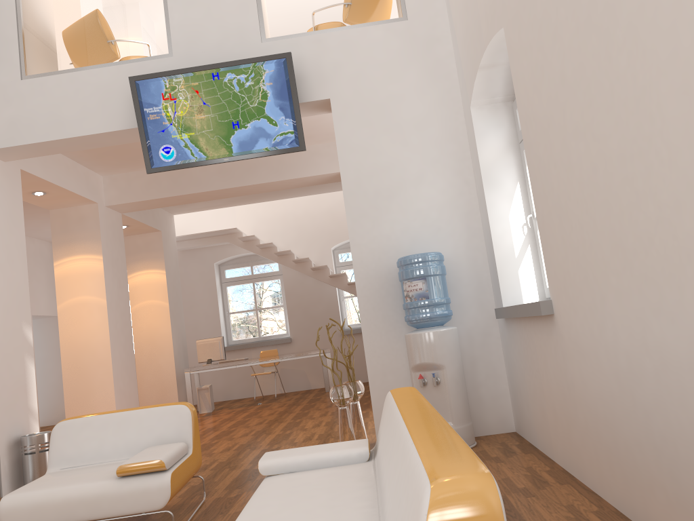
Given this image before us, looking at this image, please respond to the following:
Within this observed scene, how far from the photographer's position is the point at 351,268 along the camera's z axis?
11827mm

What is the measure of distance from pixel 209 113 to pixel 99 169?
313 centimetres

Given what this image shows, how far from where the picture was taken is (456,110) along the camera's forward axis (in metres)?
5.16

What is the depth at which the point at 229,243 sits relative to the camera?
11159mm

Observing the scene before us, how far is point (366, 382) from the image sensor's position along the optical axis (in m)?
11.2

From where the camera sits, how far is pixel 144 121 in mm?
5120

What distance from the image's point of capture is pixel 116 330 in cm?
762

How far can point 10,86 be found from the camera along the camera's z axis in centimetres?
541

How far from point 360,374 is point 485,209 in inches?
276

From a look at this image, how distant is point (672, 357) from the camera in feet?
6.69

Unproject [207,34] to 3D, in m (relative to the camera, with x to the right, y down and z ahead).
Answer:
(-1.24, -2.02, 5.36)

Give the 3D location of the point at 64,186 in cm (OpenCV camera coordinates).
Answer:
(-319, -84, 679)

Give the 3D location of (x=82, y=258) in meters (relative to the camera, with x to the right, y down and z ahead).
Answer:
(-3.31, -0.03, 7.51)

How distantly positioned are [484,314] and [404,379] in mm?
849

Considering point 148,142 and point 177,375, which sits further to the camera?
point 177,375

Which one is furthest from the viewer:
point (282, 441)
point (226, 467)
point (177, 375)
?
point (177, 375)

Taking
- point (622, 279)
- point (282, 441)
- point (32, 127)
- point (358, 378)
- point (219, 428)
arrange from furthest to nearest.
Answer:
point (358, 378), point (219, 428), point (282, 441), point (32, 127), point (622, 279)

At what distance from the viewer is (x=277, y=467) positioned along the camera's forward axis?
2822 mm

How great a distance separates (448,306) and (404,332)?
51 cm

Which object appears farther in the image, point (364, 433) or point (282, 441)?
point (282, 441)

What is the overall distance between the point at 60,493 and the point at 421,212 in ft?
10.8

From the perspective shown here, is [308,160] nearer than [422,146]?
No

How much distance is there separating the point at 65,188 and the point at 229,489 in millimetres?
4269
